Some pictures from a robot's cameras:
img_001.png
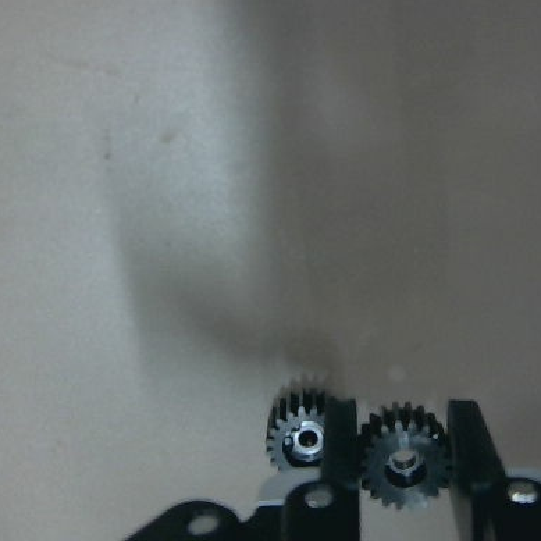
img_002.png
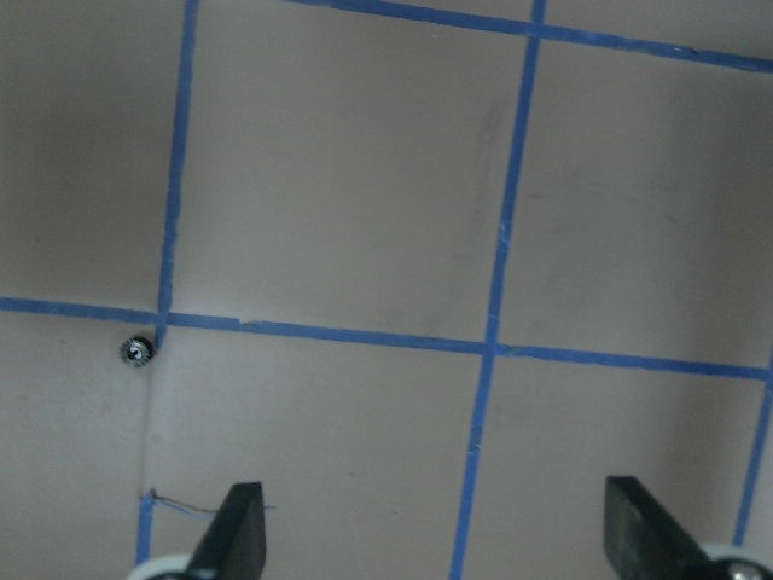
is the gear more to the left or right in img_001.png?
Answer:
right
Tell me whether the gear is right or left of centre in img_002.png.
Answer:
left
